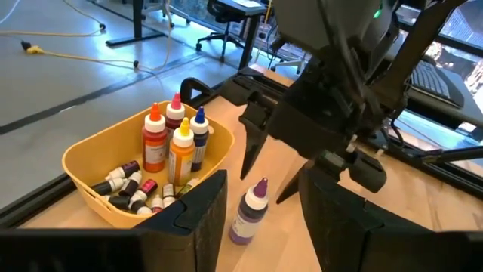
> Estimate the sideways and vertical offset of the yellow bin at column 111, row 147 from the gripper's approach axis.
201 millimetres left, then 76 millimetres down
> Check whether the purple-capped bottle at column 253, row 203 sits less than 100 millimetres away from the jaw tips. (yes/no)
no
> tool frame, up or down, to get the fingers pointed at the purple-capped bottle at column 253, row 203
down
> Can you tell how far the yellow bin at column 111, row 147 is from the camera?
348 millimetres
